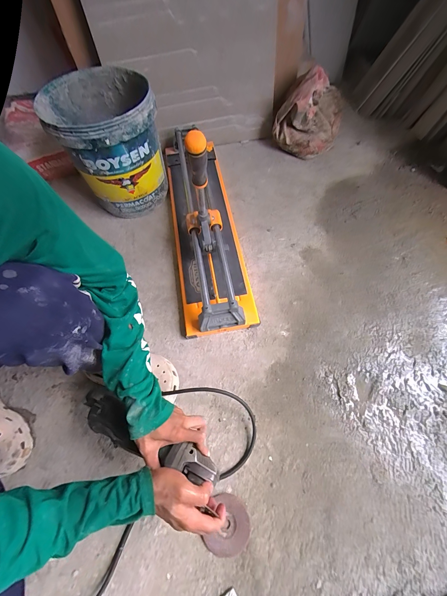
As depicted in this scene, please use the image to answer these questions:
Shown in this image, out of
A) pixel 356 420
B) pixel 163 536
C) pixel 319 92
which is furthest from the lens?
pixel 319 92

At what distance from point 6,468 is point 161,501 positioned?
1.394ft

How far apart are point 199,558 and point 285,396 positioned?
1.170 feet

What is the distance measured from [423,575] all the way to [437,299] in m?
0.632

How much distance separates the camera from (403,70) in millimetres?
1250

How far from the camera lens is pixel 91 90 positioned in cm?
74.0

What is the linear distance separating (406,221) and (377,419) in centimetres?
68.8

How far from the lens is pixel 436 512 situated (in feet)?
1.681

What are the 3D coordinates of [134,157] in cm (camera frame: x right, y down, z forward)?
(-24.6, -38.8, 69.5)

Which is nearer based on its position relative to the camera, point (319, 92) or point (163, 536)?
point (163, 536)

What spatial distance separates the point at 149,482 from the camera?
35.7cm

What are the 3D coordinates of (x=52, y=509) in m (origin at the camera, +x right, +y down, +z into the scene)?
(-0.207, 0.256, 0.304)

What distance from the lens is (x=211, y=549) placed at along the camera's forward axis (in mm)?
495

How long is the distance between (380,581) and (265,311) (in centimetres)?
57.7

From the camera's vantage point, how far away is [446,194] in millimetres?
969

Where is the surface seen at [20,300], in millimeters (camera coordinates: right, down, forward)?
(-191, 2, 237)

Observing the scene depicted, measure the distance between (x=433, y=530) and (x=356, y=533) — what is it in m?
0.151

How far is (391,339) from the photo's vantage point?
0.675 m

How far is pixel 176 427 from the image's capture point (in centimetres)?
41.6

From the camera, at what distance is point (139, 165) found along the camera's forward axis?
2.365ft

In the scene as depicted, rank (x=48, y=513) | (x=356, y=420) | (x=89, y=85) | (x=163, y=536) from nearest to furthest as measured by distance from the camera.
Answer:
1. (x=48, y=513)
2. (x=163, y=536)
3. (x=356, y=420)
4. (x=89, y=85)

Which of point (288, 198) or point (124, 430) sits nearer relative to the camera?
point (124, 430)
